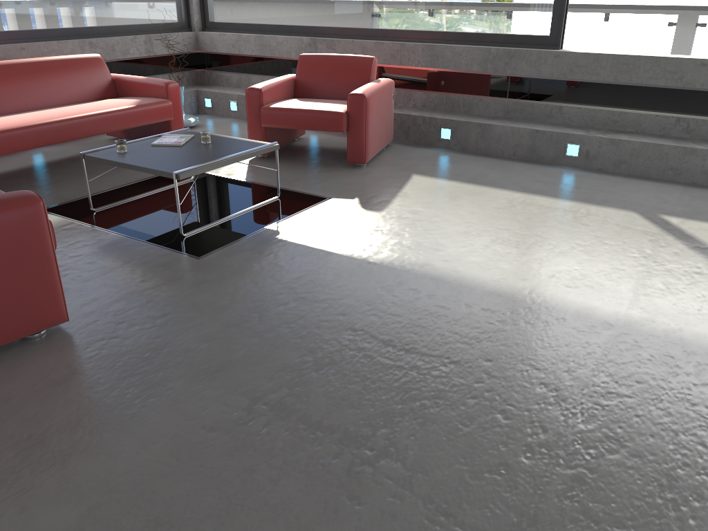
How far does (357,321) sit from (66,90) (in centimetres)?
433

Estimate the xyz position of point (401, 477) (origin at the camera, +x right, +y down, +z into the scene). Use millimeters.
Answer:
(158, 706, 2042)

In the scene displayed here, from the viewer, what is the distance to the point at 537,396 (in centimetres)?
245

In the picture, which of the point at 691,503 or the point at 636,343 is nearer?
the point at 691,503

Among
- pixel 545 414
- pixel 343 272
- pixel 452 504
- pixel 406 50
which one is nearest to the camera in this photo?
pixel 452 504

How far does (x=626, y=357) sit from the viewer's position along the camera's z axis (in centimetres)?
272

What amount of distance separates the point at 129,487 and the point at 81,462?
9.2 inches

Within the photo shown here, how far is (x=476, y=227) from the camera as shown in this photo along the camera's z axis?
4.20 m

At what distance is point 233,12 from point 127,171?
342cm

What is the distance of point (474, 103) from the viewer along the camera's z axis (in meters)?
6.35

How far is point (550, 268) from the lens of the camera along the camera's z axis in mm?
3581

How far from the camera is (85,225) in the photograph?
4200mm

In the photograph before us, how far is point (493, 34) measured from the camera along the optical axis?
614cm

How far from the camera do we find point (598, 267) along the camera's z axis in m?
3.60

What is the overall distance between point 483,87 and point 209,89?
11.8ft

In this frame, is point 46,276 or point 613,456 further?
point 46,276

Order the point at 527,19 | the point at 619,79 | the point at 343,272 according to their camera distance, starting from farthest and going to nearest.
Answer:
the point at 527,19 → the point at 619,79 → the point at 343,272

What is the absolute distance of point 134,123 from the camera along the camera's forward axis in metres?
5.53

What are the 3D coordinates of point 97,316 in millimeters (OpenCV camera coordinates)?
(-1271, 251, 3034)

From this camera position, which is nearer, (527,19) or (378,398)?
(378,398)

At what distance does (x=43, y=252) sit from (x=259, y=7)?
19.1ft

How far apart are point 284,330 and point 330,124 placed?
2921 mm

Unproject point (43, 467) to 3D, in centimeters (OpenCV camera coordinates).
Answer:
(-105, 68, 207)
